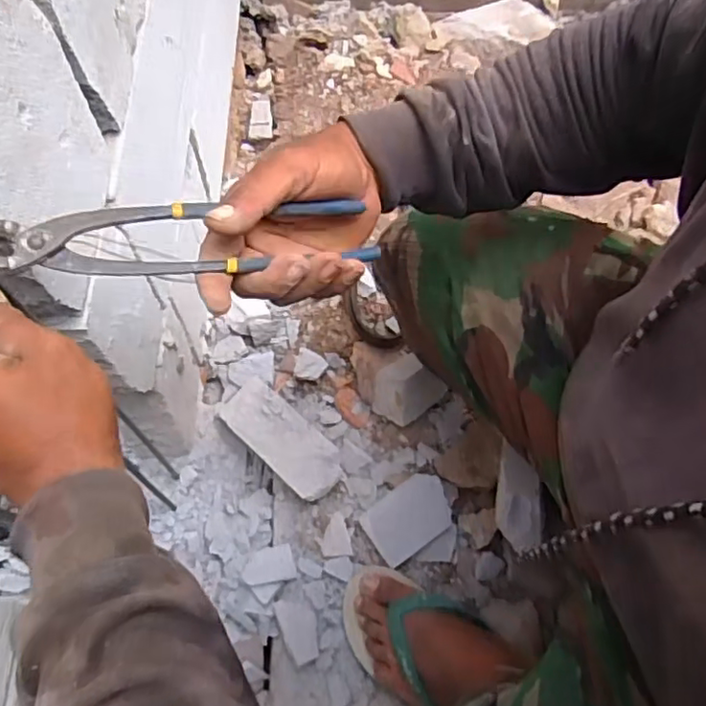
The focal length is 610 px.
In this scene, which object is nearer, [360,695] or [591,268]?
[591,268]

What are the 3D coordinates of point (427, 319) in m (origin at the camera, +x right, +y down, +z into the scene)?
(0.073, -0.033, 0.602)

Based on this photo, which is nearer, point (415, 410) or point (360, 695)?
point (360, 695)

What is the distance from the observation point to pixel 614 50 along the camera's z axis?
1.310ft

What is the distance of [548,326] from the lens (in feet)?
1.737

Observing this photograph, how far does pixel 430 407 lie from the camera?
2.756ft

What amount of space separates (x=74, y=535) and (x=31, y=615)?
0.113 ft

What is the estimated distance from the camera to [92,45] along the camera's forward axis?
477mm

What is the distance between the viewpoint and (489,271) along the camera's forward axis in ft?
1.787

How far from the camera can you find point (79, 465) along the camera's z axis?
0.952 ft

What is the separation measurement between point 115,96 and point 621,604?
53.7 centimetres

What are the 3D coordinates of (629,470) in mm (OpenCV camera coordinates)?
(136, 58, 305)

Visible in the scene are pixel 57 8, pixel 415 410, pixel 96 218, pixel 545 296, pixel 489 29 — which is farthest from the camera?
pixel 489 29

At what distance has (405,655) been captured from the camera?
668 mm

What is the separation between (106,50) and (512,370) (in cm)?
43.5

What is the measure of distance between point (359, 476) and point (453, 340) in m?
0.291

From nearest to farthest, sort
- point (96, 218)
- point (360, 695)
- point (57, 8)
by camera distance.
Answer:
point (96, 218) → point (57, 8) → point (360, 695)

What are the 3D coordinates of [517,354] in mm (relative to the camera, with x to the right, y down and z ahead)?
(138, 1, 516)

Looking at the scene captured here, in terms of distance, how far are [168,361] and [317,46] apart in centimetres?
81.3

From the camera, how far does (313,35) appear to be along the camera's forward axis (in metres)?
1.236

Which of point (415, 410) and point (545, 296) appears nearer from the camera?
point (545, 296)

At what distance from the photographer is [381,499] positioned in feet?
2.517

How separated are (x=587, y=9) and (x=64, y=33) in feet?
4.127
